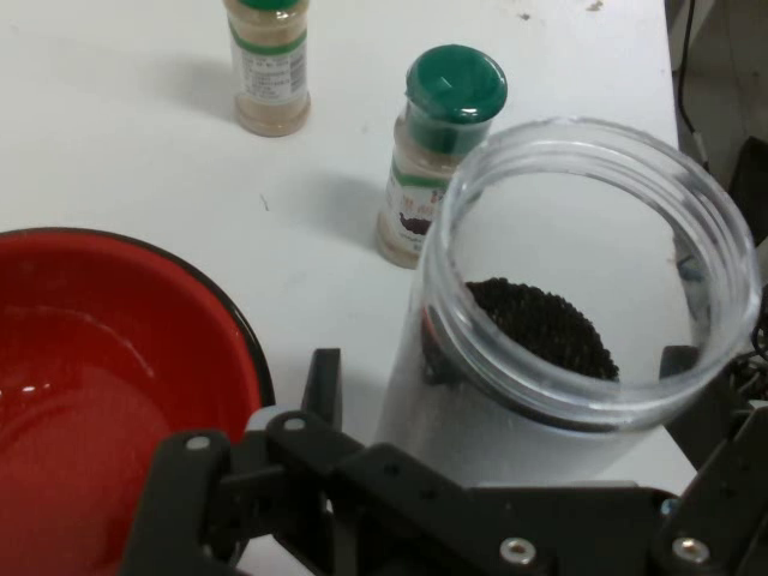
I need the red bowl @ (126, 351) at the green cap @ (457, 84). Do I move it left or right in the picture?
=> right
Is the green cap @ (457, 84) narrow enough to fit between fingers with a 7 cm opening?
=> yes
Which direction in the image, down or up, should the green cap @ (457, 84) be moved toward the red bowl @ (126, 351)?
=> down
